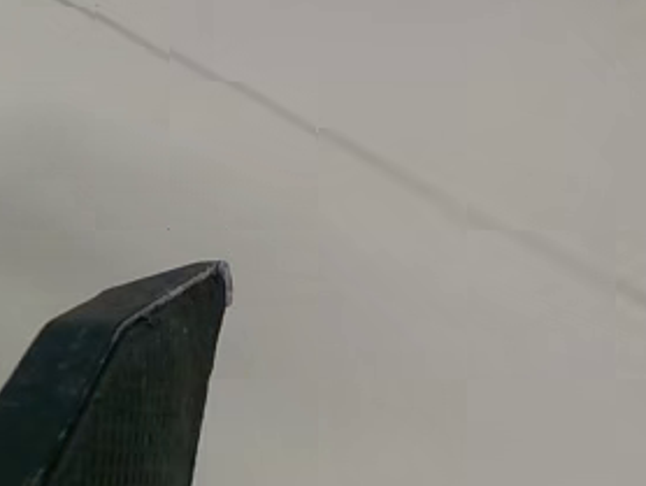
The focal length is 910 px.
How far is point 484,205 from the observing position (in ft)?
0.975

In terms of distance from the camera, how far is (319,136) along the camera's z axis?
32.7 cm

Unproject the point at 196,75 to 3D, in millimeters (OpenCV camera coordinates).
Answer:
(-48, -65, 359)

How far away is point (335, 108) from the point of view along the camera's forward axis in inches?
13.26

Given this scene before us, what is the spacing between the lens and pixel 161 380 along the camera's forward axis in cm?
8.6

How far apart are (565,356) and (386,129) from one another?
113 millimetres

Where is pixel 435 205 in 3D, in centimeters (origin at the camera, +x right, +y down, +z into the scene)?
(3.8, -1.3, 29.9)

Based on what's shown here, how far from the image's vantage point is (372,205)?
302 mm

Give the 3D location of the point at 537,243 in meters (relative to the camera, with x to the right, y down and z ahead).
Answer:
(0.069, 0.000, 0.284)

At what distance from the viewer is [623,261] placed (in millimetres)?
275

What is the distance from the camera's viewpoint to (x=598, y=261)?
276 mm

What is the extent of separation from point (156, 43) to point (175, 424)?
0.307 meters

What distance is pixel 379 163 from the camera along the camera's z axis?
1.032 feet

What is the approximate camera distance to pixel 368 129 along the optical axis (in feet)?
1.073
